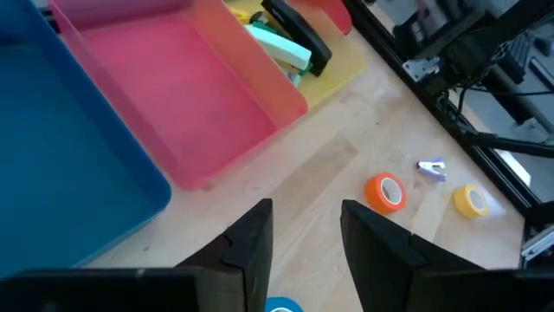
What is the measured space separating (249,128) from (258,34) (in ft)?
0.483

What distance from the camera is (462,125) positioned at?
2.071 feet

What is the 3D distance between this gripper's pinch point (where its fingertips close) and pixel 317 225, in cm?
27.3

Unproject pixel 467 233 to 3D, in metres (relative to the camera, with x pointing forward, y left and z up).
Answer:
(0.506, -0.342, -0.136)

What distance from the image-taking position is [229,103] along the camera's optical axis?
1.296ft

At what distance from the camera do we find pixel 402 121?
22.50 inches

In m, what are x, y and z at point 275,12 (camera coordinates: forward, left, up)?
(0.457, 0.006, 0.240)

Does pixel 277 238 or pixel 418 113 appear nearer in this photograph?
pixel 277 238

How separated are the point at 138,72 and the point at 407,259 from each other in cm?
38.0

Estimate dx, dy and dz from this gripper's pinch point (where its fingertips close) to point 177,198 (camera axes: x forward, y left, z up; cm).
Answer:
(19.8, 12.3, -2.4)

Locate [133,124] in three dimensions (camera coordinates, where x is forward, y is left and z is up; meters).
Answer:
(0.291, 0.152, 0.036)

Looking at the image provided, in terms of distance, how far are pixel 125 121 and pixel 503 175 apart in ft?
2.467

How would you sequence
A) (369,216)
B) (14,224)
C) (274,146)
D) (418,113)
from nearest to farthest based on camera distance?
1. (369,216)
2. (14,224)
3. (274,146)
4. (418,113)

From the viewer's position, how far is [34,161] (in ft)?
0.861

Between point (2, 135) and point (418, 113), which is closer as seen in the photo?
point (2, 135)

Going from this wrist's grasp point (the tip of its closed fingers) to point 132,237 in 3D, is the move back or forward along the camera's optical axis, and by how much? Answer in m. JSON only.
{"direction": "forward", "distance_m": 0.162}

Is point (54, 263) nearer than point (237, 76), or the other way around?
point (54, 263)

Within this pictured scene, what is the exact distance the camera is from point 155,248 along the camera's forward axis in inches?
10.88

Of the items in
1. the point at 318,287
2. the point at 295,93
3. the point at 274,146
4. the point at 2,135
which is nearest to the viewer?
the point at 2,135

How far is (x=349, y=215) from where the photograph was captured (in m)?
0.095

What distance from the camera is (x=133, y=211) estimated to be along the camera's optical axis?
281 mm

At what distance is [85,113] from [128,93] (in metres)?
0.055

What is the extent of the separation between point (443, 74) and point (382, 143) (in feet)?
0.817

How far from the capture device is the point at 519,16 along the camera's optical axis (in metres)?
0.470

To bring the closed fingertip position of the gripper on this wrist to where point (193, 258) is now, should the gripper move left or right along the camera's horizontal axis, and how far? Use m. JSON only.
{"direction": "left", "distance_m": 0.030}

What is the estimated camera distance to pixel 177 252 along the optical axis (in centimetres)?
28.4

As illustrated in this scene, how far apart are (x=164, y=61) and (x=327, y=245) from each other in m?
0.328
